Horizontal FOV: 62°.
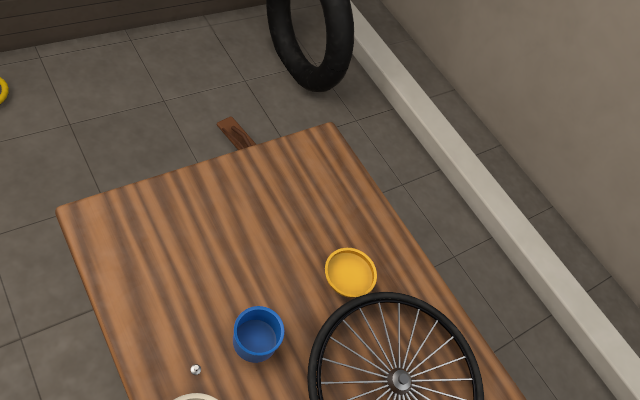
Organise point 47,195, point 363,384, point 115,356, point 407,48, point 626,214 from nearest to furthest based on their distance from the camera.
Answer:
point 115,356, point 363,384, point 47,195, point 626,214, point 407,48

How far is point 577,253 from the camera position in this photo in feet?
8.451

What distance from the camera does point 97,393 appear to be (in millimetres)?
1773

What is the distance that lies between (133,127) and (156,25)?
684 mm

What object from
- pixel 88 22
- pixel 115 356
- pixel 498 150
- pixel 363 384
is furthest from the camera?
pixel 498 150

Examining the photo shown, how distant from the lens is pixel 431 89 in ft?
9.747

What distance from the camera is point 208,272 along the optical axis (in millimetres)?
1256

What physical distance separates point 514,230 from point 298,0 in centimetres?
178.8

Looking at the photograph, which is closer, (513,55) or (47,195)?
(47,195)

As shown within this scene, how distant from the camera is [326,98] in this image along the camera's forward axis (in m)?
2.747

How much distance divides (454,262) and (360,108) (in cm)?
92.8

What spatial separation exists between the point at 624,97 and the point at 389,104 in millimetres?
1086

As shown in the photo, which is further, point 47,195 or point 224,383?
point 47,195

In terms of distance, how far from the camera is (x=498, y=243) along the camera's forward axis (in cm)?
248.0

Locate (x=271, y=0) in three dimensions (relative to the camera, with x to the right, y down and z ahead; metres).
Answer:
(-0.245, -1.009, 2.706)

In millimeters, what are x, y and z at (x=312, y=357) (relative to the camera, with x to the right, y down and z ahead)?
(-16, 344, 1167)

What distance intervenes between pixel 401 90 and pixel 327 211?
1501 millimetres

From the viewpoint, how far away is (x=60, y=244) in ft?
6.609

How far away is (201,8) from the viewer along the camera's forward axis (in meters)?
2.821

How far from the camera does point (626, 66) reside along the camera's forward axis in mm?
2171

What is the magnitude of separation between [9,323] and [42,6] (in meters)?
1.387

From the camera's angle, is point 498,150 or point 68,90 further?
point 498,150

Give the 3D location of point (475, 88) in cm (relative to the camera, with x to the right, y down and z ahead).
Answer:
(83.9, -60.2, 288.8)
